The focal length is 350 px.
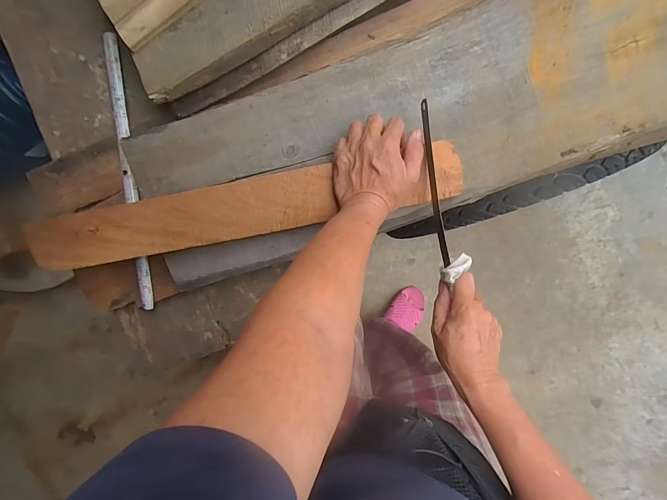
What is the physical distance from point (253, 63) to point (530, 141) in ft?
1.198

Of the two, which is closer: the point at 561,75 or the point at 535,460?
the point at 535,460

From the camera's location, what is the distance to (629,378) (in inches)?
43.56

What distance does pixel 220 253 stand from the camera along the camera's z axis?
0.478 m

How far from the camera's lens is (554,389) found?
1134mm

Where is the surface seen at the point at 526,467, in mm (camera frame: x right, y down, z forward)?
(177, 199, 324)

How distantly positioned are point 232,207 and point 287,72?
0.660ft

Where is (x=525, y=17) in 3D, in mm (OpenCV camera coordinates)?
(228, -276, 420)

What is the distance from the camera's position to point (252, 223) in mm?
452

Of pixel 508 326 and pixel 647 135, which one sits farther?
pixel 508 326

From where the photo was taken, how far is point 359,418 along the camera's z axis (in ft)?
1.224

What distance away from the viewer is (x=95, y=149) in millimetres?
516

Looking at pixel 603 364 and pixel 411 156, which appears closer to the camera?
pixel 411 156

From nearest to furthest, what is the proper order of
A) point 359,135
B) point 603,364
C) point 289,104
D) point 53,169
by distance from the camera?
point 359,135
point 289,104
point 53,169
point 603,364

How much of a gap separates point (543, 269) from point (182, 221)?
1063mm

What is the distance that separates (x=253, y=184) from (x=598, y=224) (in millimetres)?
1091

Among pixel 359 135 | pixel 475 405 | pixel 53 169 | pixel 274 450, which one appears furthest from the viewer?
pixel 53 169

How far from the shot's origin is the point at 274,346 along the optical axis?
0.602ft

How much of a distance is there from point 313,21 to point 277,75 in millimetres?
79

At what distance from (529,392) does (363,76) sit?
111.5 cm

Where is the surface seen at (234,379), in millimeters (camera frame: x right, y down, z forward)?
(-46, 61, 166)

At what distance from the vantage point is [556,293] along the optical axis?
109.5cm

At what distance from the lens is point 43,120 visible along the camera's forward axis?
52.5 cm
